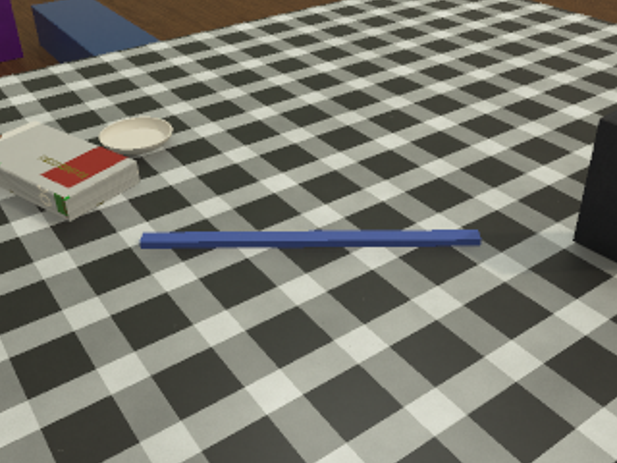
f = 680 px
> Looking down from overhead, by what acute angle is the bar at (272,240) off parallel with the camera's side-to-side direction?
1°
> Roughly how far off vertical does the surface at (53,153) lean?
90°
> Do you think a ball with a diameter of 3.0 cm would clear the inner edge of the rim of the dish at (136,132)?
yes
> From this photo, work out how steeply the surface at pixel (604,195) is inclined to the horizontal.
90°
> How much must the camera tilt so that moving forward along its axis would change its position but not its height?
35°
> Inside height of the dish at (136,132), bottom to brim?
0.7 cm
